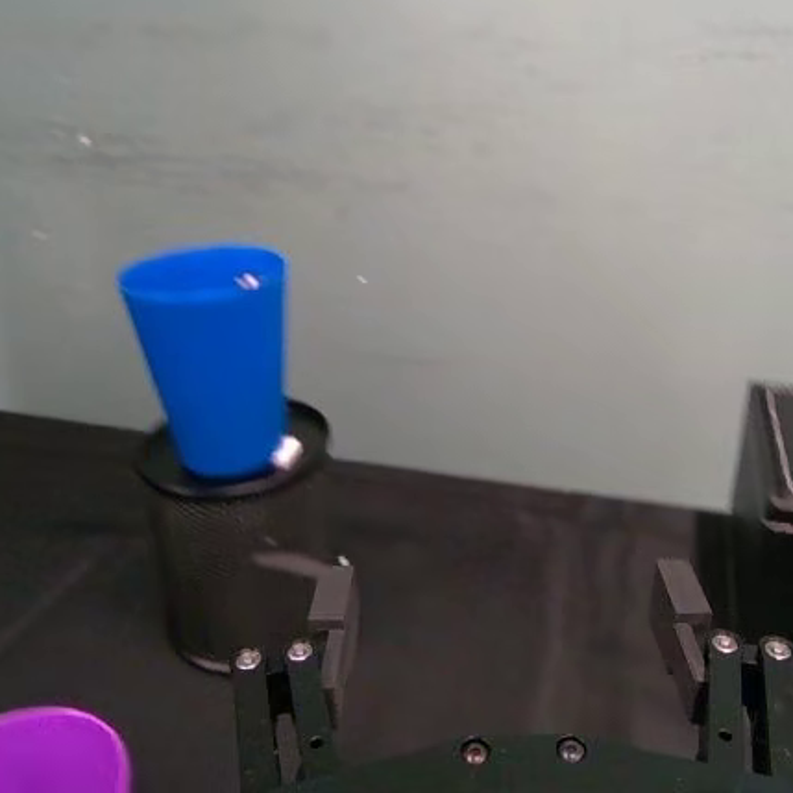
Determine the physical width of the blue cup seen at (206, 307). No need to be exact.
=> Around 0.05 m
